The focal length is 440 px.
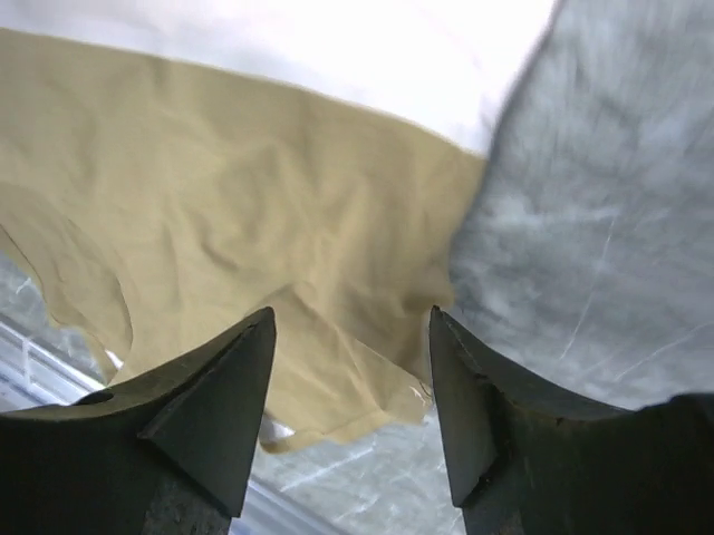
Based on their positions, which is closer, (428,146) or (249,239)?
(428,146)

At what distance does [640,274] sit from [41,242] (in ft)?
1.082

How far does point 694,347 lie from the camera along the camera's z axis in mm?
166

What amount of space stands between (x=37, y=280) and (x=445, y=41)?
0.994 feet

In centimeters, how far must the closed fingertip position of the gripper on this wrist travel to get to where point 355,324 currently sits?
5.1

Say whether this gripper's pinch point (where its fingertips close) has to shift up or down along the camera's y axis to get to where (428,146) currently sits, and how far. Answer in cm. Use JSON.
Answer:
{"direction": "up", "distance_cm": 6.4}

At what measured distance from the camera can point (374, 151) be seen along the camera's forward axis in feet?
0.579

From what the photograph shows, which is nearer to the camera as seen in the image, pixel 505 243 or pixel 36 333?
pixel 505 243

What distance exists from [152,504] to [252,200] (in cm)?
15.5

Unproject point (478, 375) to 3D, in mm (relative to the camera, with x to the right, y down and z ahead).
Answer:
(23, 22, 89)

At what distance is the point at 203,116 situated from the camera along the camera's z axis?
197 millimetres

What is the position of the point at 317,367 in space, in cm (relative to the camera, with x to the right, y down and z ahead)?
(-2.6, 5.5, 23.8)

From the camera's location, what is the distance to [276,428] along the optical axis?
0.899 feet

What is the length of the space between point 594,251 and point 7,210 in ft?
1.093

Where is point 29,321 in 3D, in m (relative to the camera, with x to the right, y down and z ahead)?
(-0.249, 0.042, 0.322)

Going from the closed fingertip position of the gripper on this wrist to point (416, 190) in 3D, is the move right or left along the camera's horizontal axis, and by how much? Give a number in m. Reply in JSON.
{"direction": "right", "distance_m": 0.026}

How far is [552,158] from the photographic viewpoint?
15.5cm

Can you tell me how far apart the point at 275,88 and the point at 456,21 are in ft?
0.249

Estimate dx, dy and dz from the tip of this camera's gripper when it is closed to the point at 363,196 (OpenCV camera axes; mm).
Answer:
(4, -48, 37)

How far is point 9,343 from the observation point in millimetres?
343

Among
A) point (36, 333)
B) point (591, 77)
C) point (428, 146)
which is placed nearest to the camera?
point (591, 77)

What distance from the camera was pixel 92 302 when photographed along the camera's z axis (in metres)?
0.285

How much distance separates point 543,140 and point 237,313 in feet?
0.574

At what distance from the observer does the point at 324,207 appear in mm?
195

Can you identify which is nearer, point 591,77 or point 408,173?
point 591,77

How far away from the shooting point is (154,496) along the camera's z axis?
0.225 feet

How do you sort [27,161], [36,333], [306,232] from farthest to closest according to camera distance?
[36,333], [27,161], [306,232]
